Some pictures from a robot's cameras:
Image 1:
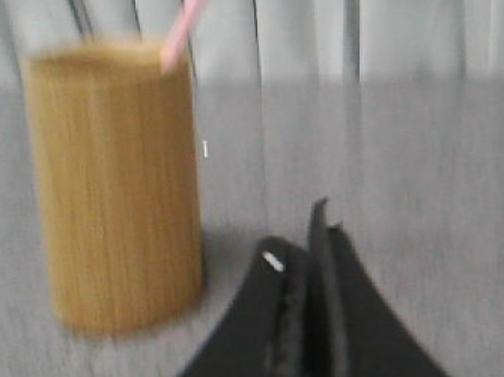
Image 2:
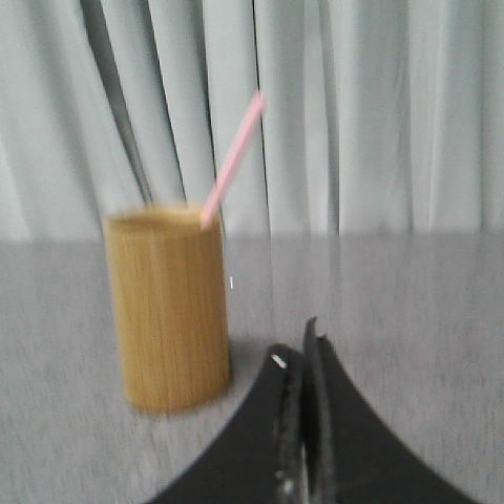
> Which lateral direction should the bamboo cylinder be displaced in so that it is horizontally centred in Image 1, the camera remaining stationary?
right
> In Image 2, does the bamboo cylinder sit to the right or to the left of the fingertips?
left
